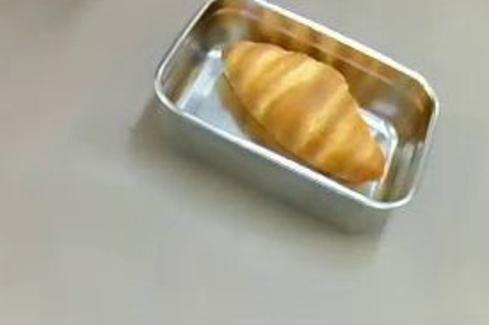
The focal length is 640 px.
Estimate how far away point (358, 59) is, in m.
0.459
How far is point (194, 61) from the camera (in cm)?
47.3
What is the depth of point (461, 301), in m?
0.435
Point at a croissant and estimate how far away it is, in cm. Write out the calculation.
Position in the image: (294, 95)
Opposite edges: (242, 41), (378, 177)
Size in pixels = √((378 - 242)² + (177 - 41)²) = 192 px
Real size ≈ 14.1 cm
Depth = focal length · real size / size in pixels = 640 · 14.1 / 192 = 47.0 cm
